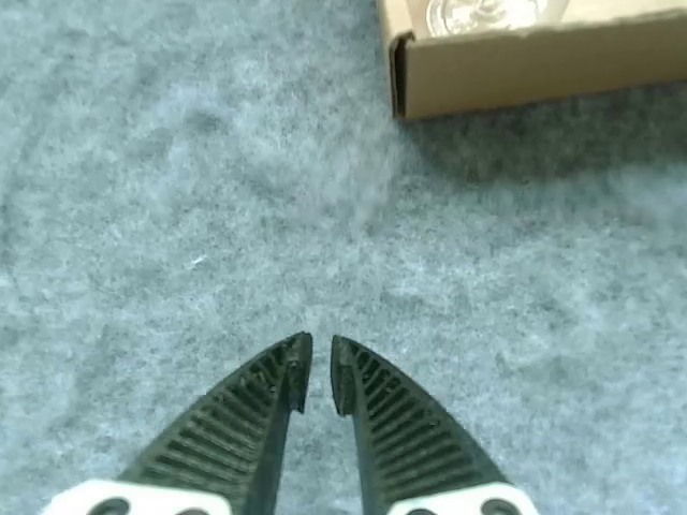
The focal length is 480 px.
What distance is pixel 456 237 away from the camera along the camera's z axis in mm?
142

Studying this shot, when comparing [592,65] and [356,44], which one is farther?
[356,44]

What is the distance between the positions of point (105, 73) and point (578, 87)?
0.151 m

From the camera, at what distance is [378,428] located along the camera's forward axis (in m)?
0.094

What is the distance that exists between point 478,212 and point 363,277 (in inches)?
1.53

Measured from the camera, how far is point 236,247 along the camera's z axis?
147 millimetres

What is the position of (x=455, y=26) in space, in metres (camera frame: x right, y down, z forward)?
(0.031, -0.073, 0.152)

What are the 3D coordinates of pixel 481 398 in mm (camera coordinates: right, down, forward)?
(34, 38, 132)

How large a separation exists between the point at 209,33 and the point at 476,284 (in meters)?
0.120

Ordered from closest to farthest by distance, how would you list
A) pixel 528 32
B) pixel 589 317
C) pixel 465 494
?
pixel 465 494 → pixel 528 32 → pixel 589 317

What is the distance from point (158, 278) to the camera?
148mm

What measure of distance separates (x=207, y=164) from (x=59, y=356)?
0.073 m

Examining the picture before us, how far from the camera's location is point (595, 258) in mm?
137

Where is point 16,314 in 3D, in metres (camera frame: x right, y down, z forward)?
(-0.105, 0.018, 0.150)

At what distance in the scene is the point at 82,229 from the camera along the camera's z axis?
6.05 inches

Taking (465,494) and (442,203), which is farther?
(442,203)

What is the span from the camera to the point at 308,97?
0.508 ft

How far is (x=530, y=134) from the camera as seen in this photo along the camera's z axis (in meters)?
0.146

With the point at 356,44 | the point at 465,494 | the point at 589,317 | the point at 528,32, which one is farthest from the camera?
the point at 356,44

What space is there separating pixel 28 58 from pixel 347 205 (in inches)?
4.95

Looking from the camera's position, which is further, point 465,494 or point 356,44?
point 356,44

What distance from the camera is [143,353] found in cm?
14.4
